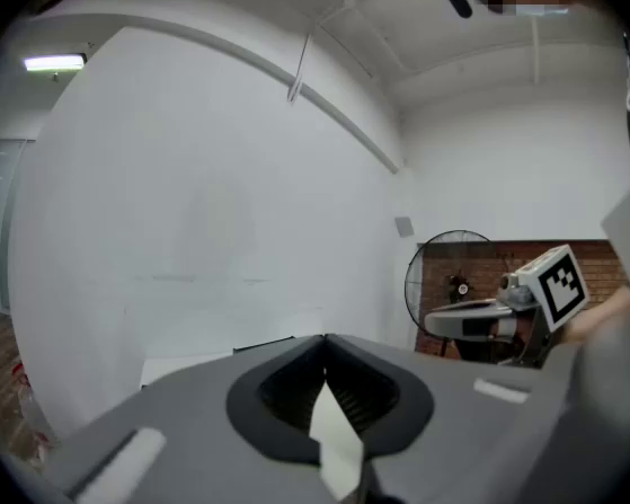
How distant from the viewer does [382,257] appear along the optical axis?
1309 millimetres

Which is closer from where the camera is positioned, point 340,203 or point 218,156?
point 218,156

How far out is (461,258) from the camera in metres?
1.228

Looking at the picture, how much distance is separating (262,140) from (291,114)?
27.0cm

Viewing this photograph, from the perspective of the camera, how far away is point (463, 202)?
1.198 metres

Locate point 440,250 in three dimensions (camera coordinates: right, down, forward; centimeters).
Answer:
(116.3, -1.5, 137.2)

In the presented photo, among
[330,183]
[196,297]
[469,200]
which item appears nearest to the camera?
[196,297]

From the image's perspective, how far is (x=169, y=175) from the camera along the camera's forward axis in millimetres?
441

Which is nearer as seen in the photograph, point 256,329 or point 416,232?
point 256,329

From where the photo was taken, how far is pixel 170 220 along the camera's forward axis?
1.490 feet

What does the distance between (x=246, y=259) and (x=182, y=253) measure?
229 mm

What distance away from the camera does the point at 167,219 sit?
447 mm

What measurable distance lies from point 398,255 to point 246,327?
1417 mm

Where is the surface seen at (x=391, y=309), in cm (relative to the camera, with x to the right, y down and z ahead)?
(69.7, 52.3, 142.3)

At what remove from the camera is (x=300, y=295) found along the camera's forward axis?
0.787m

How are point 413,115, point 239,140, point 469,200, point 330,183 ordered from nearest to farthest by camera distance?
1. point 239,140
2. point 330,183
3. point 469,200
4. point 413,115

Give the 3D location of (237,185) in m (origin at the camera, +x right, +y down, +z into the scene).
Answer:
(-0.299, -0.257, 0.600)

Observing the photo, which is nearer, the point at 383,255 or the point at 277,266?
the point at 277,266

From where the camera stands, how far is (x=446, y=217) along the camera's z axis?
128.9cm

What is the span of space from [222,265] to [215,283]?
6.9cm

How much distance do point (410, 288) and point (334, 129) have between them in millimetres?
1391

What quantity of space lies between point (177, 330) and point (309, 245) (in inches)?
25.51

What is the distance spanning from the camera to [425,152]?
1.447 m
